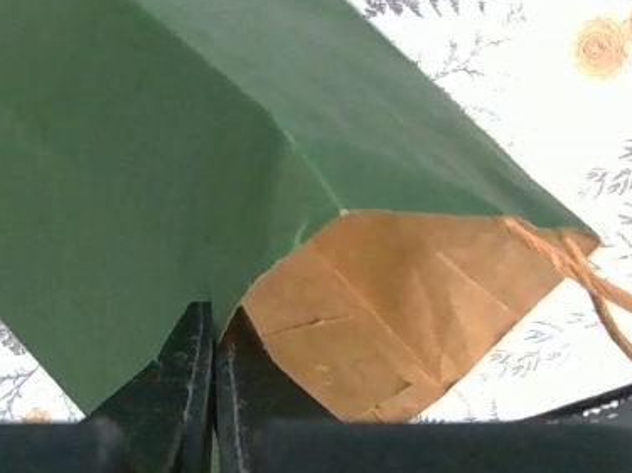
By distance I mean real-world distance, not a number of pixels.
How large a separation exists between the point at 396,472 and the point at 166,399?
0.202 ft

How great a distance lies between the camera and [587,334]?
1.758ft

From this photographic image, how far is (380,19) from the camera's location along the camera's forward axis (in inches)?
19.24

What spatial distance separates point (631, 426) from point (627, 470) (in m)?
0.565

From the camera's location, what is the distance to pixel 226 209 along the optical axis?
4.97 inches

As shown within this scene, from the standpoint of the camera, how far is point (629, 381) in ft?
1.787

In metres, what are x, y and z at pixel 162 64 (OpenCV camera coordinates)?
(-0.029, -0.032, 0.133)

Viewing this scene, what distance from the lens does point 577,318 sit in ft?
1.749

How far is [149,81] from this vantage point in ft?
0.440

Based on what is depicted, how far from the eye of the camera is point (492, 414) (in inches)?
20.77

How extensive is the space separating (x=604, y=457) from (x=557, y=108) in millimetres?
515

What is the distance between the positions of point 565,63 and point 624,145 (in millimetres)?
72

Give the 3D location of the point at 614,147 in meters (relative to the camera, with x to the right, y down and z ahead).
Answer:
(0.205, -0.063, 0.528)

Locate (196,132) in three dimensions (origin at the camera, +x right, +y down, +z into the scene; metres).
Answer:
(-0.022, -0.019, 0.129)

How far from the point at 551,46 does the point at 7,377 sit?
1.414 ft

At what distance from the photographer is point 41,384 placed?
0.466m

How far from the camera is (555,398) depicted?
535 mm
